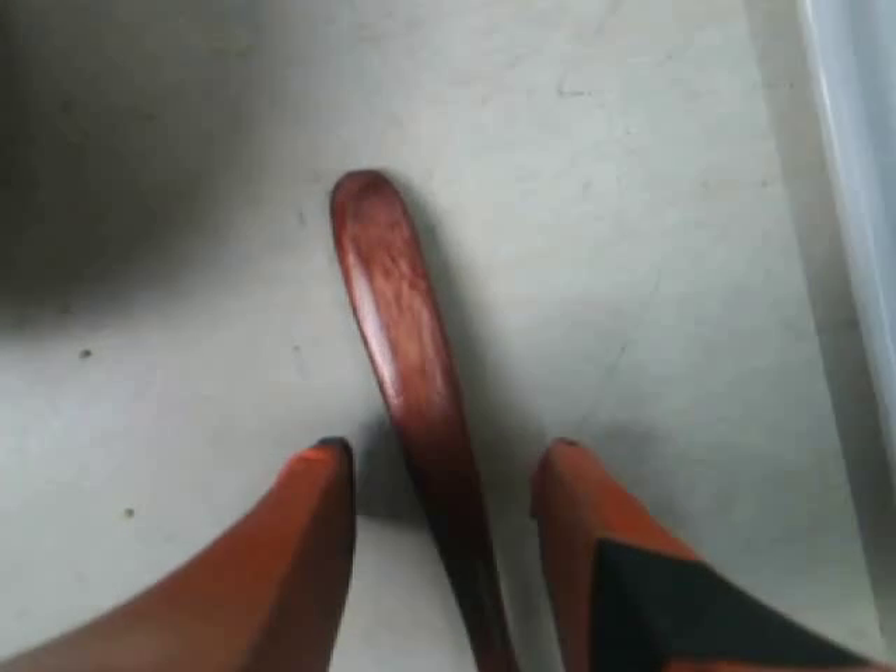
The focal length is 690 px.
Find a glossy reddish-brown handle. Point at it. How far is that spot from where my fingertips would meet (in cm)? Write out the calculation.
Where the fingertips would meet: pixel (455, 488), depth ≈ 12.0 cm
Glossy reddish-brown handle: pixel (378, 248), depth ≈ 11.5 cm
Forward = object depth - fingertip depth = 11.5 - 12.0 = -0.5 cm
Right of the fingertips ≈ -1.3 cm
Down from the fingertips ≈ -4.1 cm
Distance = sqrt(forward^2 + right^2 + down^2) = sqrt((-0.5)^2 + (-1.3)^2 + (-4.1)^2) = 4.3 cm
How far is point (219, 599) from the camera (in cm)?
7.0
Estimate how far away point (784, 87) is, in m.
0.12
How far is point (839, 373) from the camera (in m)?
0.13
